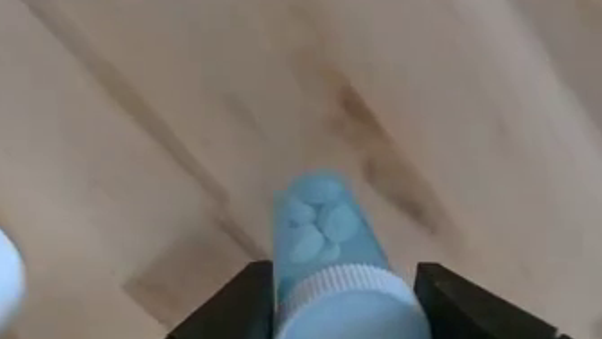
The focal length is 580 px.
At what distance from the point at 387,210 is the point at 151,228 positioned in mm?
66

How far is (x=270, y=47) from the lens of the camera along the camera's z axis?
5.90 inches

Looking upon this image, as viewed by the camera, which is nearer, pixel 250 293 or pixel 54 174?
pixel 250 293

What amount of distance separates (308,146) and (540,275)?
0.079m

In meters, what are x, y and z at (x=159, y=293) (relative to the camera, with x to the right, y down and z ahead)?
(-0.042, 0.036, 0.170)

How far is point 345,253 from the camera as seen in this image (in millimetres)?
115

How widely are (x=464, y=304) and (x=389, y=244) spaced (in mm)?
83

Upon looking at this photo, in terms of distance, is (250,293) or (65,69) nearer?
(250,293)

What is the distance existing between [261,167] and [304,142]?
1.4 cm

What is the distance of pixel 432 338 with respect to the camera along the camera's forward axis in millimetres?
92

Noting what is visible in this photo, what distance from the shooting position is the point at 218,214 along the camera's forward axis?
0.163 meters

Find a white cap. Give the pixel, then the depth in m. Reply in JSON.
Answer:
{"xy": [342, 336], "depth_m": 0.092}

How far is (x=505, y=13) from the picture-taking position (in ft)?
0.490

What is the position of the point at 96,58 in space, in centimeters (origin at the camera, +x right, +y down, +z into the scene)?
(-5.3, -2.8, 14.9)

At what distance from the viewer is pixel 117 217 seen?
0.162 metres

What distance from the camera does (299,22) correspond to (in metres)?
0.148

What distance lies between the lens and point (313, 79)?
0.501 feet

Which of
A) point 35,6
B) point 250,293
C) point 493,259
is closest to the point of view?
point 250,293
